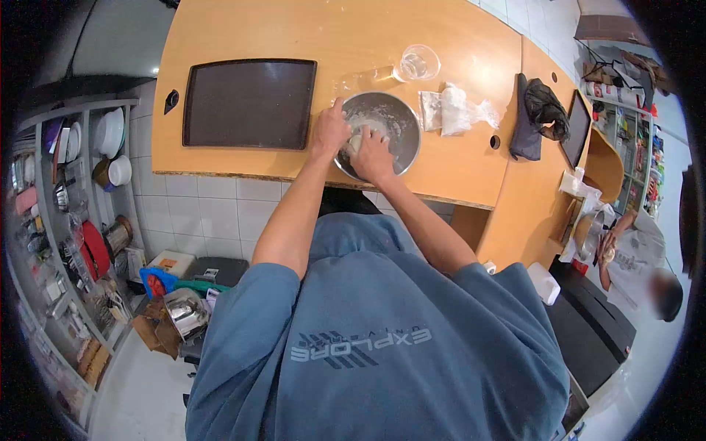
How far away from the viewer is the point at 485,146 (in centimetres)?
60.9

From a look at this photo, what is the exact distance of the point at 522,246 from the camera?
79.1 cm

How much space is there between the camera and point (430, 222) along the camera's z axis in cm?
38.9

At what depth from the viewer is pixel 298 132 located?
20.75 inches

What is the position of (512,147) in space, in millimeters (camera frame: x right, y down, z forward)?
(552, -260, 609)

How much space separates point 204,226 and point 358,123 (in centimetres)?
139.7

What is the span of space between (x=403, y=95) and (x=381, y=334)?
57.1 cm

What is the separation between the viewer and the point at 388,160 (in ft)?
1.566

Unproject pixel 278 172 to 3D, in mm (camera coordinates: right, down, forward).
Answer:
(-200, -133, 571)

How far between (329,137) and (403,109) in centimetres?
20.1

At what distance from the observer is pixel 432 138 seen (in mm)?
622

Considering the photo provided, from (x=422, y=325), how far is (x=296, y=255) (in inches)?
7.38

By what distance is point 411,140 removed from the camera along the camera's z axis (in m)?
0.530

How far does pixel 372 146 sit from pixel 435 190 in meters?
0.304

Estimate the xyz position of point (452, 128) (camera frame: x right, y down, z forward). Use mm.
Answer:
(272, -257, 543)

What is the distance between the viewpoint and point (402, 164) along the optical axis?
1.834 ft

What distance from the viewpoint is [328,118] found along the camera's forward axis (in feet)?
1.416
